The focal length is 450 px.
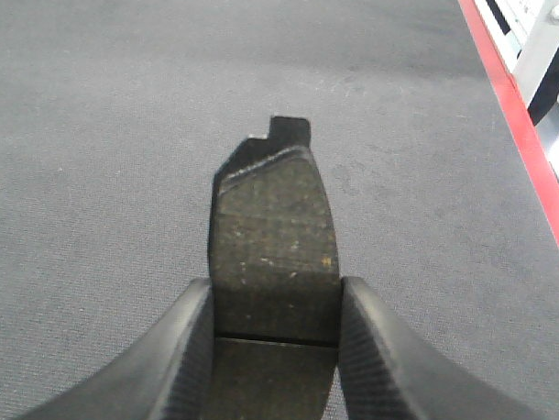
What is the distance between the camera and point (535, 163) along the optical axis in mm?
481

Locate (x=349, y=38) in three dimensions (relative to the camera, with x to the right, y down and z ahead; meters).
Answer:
(0.104, -0.256, 0.673)

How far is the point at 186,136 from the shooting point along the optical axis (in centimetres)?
48.8

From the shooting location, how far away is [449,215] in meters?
0.423

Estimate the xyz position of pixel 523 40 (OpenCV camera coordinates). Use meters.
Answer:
(0.336, -0.233, 0.626)

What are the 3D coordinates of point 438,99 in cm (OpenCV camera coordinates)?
(19.7, -13.7, 56.3)

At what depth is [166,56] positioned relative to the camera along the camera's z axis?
605 millimetres

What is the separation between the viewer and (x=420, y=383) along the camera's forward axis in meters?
0.074

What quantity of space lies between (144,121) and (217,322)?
0.421m

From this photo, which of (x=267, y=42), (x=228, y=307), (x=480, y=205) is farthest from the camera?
(x=267, y=42)

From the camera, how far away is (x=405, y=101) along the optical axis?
1.827 ft

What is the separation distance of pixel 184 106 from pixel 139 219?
0.588ft

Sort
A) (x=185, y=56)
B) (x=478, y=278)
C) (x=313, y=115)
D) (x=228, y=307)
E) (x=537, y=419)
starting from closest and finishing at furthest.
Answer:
(x=537, y=419)
(x=228, y=307)
(x=478, y=278)
(x=313, y=115)
(x=185, y=56)

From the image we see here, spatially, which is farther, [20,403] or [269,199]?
[20,403]

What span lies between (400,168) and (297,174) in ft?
1.168

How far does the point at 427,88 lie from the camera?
1.902ft

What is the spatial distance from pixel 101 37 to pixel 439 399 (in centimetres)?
68.0

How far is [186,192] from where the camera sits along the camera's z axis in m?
0.428

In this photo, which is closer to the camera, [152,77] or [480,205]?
[480,205]

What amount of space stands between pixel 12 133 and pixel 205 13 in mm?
363

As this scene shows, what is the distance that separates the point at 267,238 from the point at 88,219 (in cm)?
32.0

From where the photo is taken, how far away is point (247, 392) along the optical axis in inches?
5.05

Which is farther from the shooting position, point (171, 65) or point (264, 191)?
point (171, 65)
